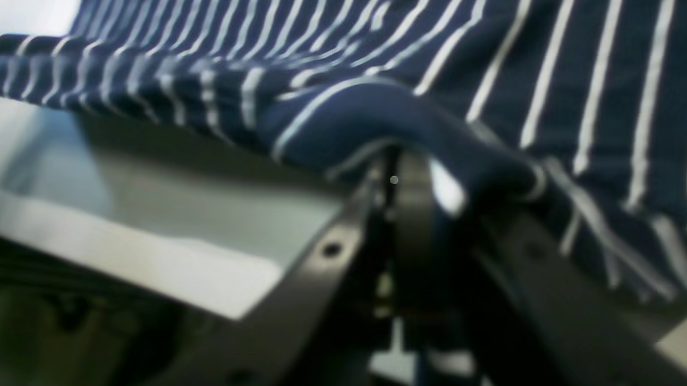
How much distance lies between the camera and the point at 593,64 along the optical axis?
250mm

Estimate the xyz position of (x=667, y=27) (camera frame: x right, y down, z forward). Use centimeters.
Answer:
(16.8, -8.7, 23.3)

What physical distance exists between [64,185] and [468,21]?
40.9cm

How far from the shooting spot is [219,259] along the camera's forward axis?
37.0 centimetres

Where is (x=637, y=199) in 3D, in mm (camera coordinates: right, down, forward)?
(140, 3, 214)

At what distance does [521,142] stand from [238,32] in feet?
0.896

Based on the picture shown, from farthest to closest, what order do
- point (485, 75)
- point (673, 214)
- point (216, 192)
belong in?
point (216, 192) > point (485, 75) > point (673, 214)

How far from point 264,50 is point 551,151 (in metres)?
0.251

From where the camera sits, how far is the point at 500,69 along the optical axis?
0.281 meters

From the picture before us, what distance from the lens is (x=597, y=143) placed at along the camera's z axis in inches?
9.23

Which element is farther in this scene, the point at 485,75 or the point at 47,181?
the point at 47,181

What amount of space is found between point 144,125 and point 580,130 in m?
0.371

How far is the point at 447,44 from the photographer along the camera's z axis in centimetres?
29.9

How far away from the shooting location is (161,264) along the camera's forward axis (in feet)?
1.325

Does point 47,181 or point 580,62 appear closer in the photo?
point 580,62

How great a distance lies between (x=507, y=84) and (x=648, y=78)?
0.076 metres

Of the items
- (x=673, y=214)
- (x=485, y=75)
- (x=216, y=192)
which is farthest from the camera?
(x=216, y=192)

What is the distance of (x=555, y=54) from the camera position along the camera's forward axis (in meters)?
0.265

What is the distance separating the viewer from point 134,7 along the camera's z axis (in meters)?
0.534

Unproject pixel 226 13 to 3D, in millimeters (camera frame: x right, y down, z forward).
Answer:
(-97, -154, 449)

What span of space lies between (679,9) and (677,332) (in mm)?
165

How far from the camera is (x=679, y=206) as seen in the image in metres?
0.204
